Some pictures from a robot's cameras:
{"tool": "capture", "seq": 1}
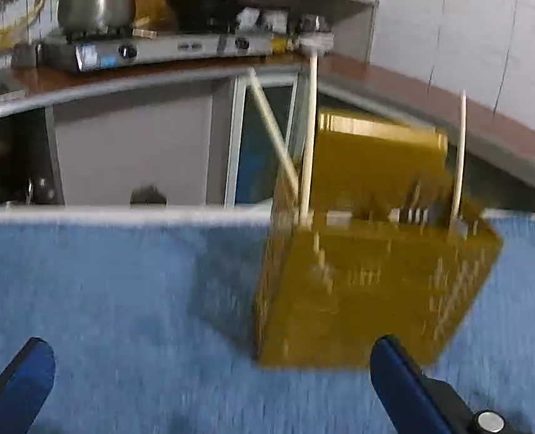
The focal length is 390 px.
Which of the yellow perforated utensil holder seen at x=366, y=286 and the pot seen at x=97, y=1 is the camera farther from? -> The pot.
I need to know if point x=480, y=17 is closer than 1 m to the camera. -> No.
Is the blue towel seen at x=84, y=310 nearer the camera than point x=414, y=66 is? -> Yes.
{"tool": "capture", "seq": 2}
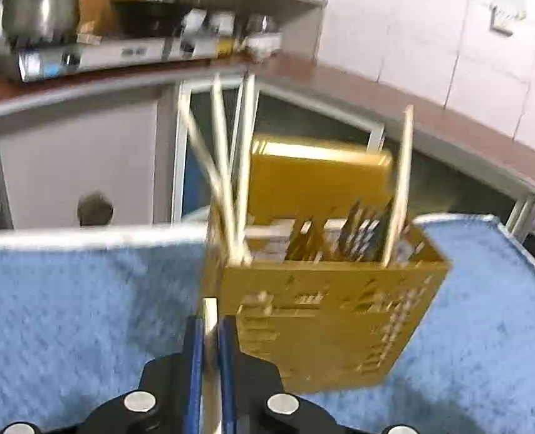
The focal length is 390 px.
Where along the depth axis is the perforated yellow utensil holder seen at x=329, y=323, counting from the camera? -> Around 0.23 m.
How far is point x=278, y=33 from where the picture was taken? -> Around 1.77 m.
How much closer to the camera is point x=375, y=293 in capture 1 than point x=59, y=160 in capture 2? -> 0.73 m.
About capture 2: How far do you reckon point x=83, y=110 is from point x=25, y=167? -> Around 0.23 m.
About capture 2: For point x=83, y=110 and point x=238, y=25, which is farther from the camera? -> Point x=238, y=25.
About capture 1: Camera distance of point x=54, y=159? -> Around 0.86 m.
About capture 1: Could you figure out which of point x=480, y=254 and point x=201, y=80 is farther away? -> Point x=201, y=80.
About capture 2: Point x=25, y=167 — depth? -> Around 0.87 m.
